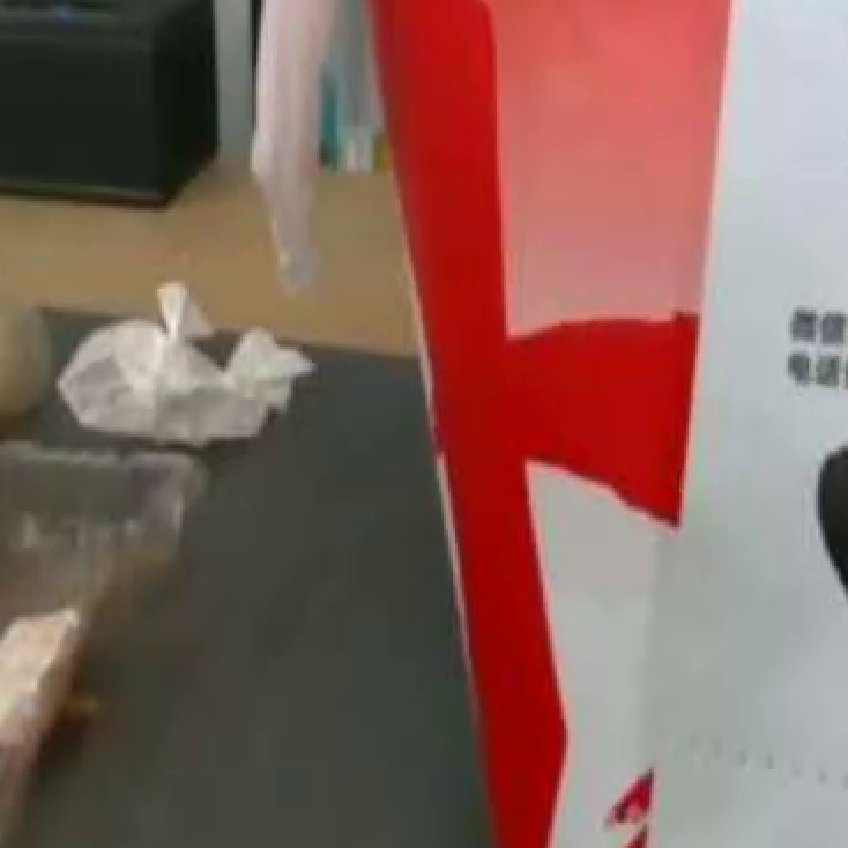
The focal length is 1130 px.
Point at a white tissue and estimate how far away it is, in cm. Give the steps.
Location: (139, 380)
Opposite edges: (92, 333), (262, 427)
Span in the image = √((262 − 92)² + (427 − 333)²) = 194 px
Real span ≈ 8.5 cm
Depth = focal length × real span / span in the image = 1130 × 8.5 / 194 = 49.5 cm
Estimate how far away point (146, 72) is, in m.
0.766
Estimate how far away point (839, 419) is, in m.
0.202
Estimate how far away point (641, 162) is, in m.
0.207
